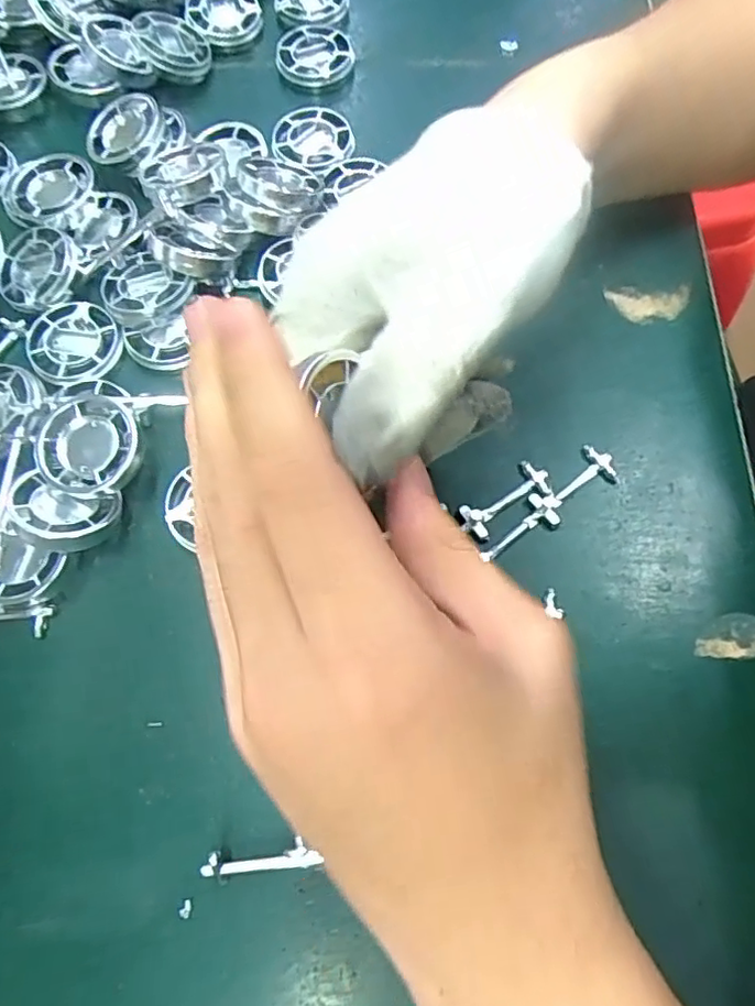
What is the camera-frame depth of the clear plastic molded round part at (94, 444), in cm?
25.0
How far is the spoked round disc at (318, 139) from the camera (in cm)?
32.0
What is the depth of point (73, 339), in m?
0.277
